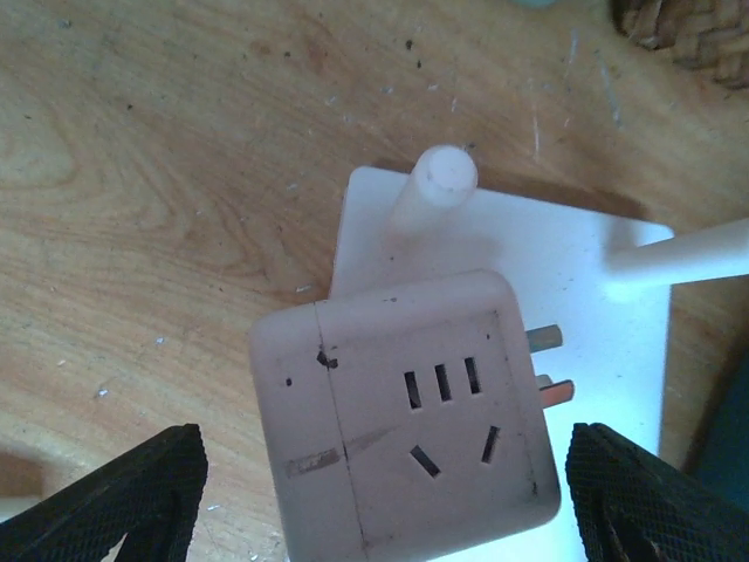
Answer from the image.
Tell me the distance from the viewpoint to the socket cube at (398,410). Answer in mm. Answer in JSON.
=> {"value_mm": 89}
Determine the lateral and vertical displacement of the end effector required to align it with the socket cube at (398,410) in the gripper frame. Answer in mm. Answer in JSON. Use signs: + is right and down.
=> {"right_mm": 2, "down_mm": -11}
